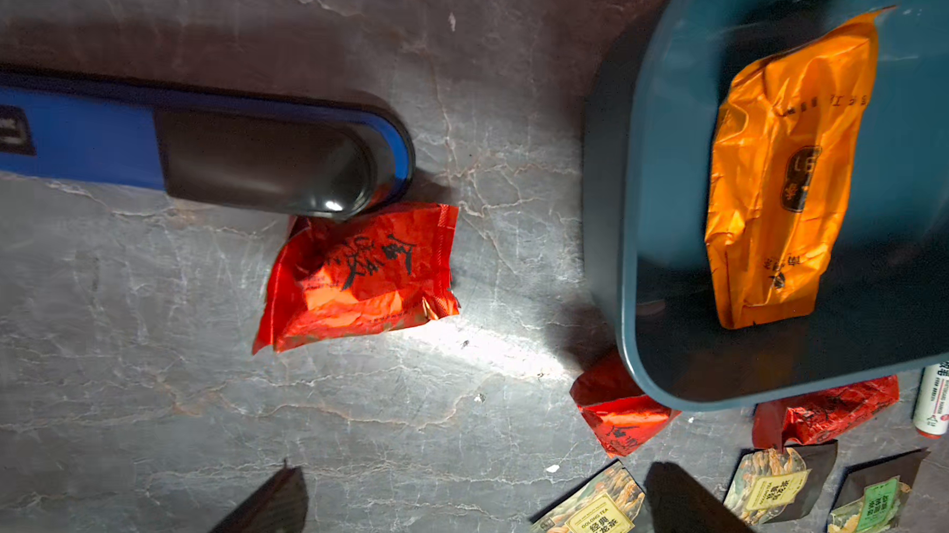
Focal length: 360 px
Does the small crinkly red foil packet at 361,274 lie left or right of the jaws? left
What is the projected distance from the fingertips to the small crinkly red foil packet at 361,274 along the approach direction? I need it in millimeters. 63
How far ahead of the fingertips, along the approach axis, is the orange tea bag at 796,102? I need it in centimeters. 11.3
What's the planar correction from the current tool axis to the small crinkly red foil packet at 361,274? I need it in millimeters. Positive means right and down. (-45, -26)
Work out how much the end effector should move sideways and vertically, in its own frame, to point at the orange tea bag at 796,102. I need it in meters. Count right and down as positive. (0.140, -0.081)
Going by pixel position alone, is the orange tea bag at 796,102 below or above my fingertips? above
